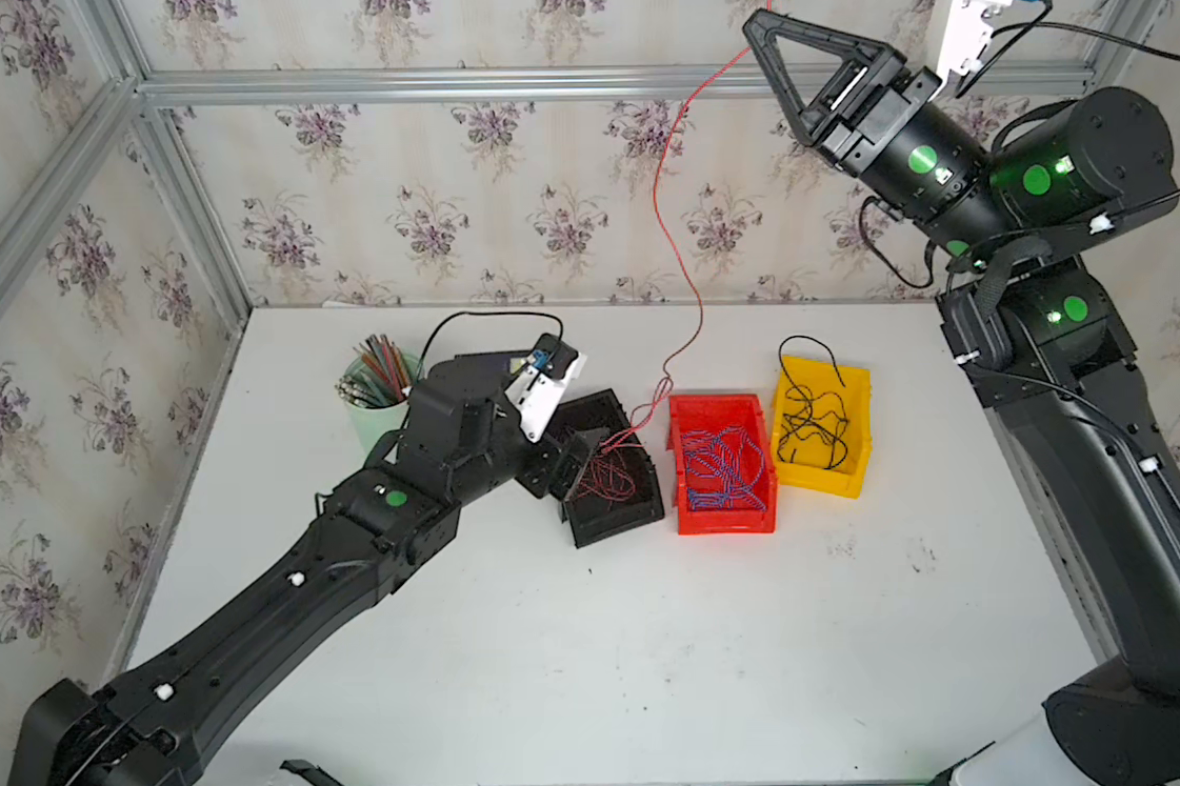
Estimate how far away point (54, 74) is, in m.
0.838
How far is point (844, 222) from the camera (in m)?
1.173
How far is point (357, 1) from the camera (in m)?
0.918
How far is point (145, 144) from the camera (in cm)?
99.9
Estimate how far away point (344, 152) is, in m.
1.075
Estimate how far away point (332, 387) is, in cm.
91.3
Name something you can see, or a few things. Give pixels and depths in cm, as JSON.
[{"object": "blue wire", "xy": [724, 467], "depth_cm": 100.3}, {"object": "red wire", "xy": [601, 475], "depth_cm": 101.4}, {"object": "black wire", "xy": [813, 420], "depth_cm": 106.8}, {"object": "yellow plastic bin", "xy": [822, 412], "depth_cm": 107.7}, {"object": "coloured pencils bundle", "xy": [380, 373], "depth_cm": 97.4}, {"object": "red plastic bin", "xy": [724, 464], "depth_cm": 100.5}]
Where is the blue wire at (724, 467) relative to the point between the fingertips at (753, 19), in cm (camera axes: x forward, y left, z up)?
55.2, -8.5, -32.7
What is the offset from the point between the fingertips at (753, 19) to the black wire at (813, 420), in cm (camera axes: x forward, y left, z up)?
61.7, -22.0, -26.9
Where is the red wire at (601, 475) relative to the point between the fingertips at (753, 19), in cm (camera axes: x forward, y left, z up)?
56.3, 7.5, -33.8
